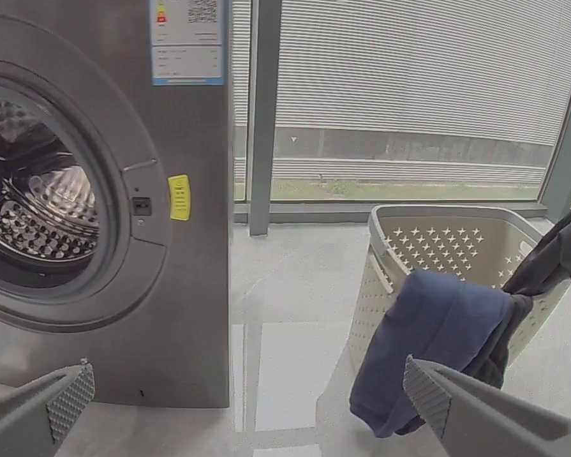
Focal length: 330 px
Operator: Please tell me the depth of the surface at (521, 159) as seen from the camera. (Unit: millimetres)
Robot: 1378
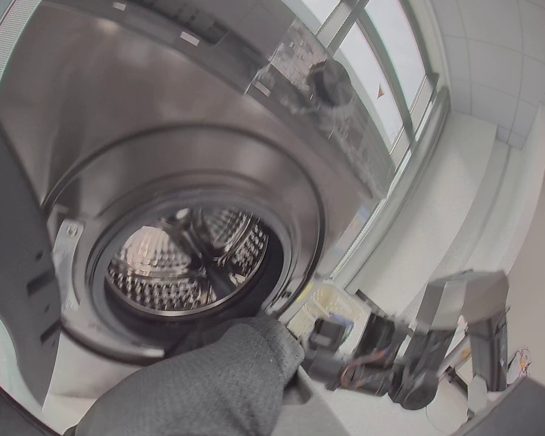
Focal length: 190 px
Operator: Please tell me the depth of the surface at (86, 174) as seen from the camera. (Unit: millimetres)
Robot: 124
